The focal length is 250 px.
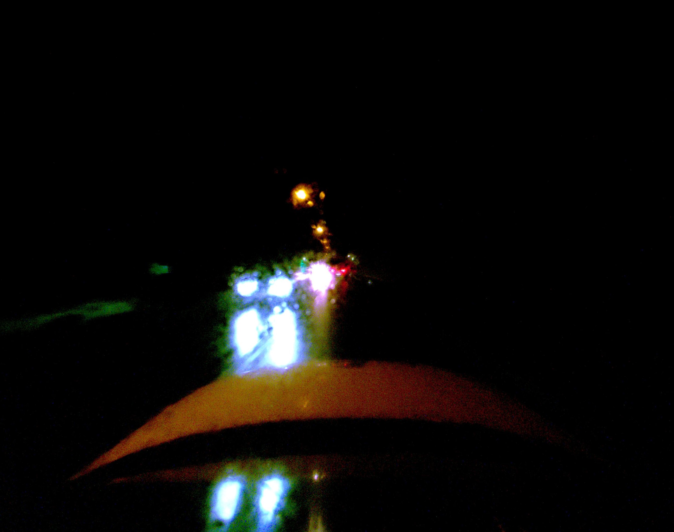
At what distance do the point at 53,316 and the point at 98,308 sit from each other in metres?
1.11

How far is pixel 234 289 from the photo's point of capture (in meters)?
15.1

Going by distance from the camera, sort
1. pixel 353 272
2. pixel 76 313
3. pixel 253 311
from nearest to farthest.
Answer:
pixel 76 313, pixel 253 311, pixel 353 272

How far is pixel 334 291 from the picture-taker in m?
28.9

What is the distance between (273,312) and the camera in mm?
12472

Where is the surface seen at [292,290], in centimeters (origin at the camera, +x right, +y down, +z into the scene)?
(-252, 133, 1294)

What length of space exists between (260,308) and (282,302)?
1.06 meters

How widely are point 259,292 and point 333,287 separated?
1675cm

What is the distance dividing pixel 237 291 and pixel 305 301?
644 cm

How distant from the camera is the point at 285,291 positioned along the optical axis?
12.9 m

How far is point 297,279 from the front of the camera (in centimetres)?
1309

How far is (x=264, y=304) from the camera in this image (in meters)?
12.5

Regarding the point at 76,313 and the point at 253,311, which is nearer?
the point at 76,313

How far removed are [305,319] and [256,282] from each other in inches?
229

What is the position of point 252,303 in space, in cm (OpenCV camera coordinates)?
(-441, 189, 1240)

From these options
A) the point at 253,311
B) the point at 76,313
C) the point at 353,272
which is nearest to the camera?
the point at 76,313

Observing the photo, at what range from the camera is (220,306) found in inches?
400

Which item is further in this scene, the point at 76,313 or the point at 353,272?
the point at 353,272

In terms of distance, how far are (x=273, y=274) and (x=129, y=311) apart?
587cm

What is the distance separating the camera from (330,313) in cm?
828

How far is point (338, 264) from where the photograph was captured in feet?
95.4

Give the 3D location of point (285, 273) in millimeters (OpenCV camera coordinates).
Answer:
(-2860, 431, 12801)
